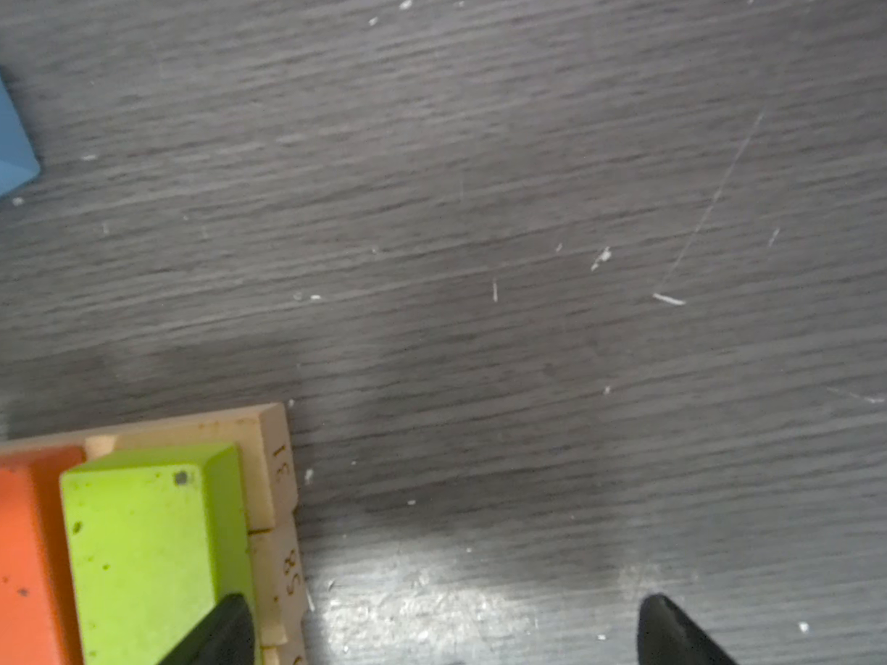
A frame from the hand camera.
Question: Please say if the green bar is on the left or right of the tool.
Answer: left

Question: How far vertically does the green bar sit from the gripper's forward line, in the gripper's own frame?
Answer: 0.9 centimeters up

